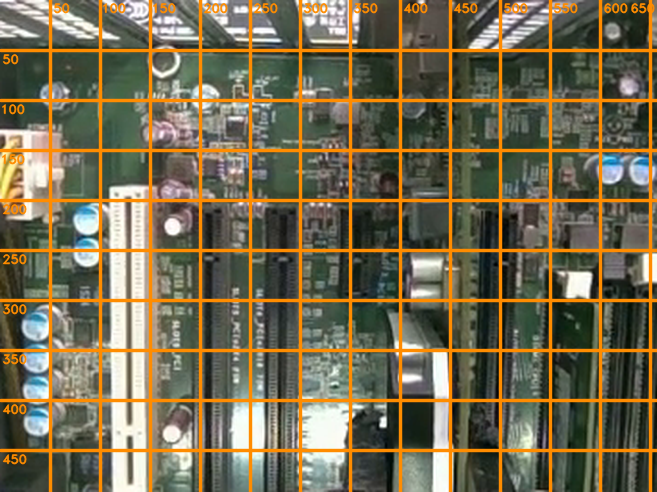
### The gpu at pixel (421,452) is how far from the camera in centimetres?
about 13.4 cm

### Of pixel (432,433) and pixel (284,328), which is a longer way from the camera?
pixel (284,328)

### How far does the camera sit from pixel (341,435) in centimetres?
about 21.6 cm

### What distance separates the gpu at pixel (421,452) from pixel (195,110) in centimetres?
about 11.9 cm

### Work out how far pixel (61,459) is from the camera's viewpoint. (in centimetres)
about 21.6 cm

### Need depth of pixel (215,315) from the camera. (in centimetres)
about 21.3 cm

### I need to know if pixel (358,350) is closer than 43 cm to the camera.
yep

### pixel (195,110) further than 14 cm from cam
yep

